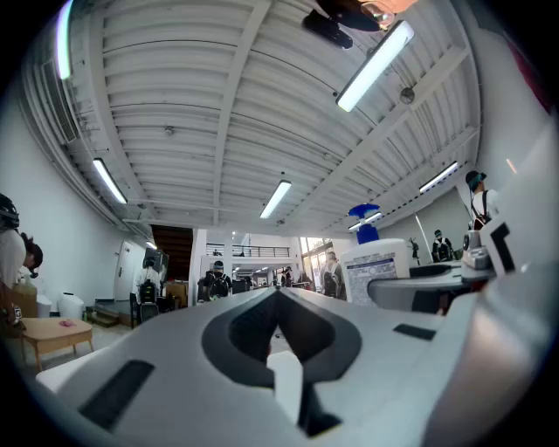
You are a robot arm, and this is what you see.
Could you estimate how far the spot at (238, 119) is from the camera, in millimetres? The distance between the lens and the spot at (238, 119) is 1291 mm.
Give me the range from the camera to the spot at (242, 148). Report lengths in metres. The spot at (242, 148) sits 1.681 m from the camera.
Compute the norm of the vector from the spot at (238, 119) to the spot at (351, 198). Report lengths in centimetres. The distance of the spot at (238, 119) from the spot at (351, 198) is about 299.4 cm.
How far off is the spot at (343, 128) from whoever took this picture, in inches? The estimated depth of the spot at (343, 128) from the camera is 57.6 in.
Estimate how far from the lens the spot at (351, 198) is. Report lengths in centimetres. Measured from the camera, the spot at (351, 198) is 305.8 cm away.
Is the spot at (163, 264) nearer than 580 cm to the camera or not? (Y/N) Y
